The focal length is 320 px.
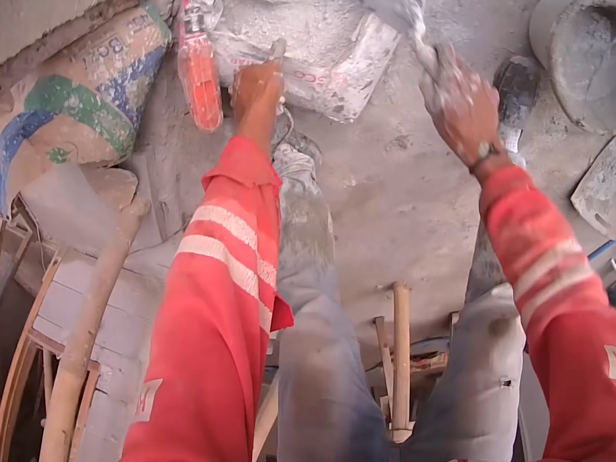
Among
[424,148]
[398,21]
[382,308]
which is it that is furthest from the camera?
[382,308]

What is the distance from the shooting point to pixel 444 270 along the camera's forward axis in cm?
115.6

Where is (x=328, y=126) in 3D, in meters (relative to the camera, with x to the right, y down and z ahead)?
(0.047, -0.240, 0.708)

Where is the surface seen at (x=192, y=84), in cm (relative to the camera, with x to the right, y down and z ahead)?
(-18.2, -22.5, 43.7)

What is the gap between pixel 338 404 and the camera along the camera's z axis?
1.454 feet

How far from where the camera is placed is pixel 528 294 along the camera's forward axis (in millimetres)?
281

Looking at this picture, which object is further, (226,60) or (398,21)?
(226,60)

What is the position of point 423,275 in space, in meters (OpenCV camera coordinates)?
(0.451, 0.178, 1.188)

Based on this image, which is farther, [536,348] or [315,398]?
[315,398]

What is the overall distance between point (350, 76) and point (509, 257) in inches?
14.61

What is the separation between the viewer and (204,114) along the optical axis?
18.49 inches

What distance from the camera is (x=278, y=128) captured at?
66.1 centimetres

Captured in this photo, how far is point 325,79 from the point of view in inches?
18.69

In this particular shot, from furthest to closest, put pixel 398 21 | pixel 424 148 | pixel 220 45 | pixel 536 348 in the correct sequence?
pixel 424 148, pixel 220 45, pixel 398 21, pixel 536 348

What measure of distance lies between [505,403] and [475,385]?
0.202ft

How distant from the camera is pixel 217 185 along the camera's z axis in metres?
0.301

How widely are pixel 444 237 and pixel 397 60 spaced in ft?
2.082

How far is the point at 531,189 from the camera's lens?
28.7cm

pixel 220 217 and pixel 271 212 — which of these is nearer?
pixel 220 217

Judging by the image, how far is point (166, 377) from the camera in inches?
7.37

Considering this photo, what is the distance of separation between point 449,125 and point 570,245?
0.199 meters

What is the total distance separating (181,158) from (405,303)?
91.7 centimetres

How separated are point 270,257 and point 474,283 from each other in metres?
0.424
